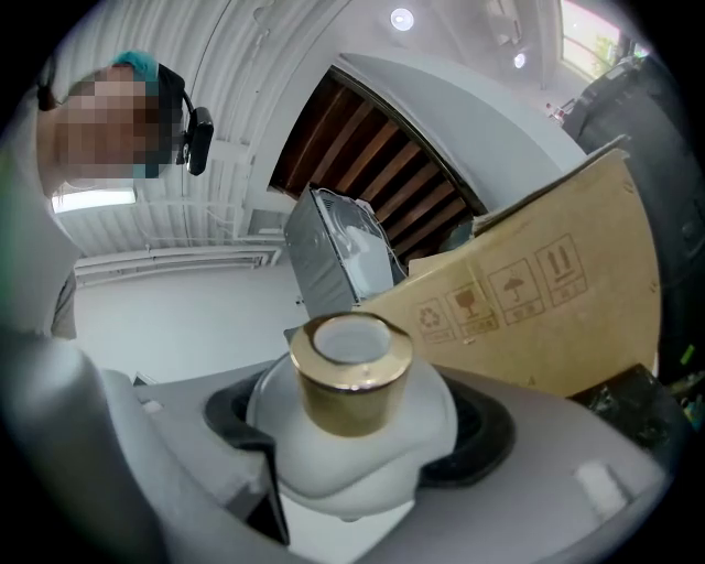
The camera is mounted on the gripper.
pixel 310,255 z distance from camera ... 1002 millimeters
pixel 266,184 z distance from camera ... 1445 millimeters
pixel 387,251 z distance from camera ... 1039 millimeters
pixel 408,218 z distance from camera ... 1900 millimeters
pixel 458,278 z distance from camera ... 195 millimeters
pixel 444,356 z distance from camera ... 230 millimeters
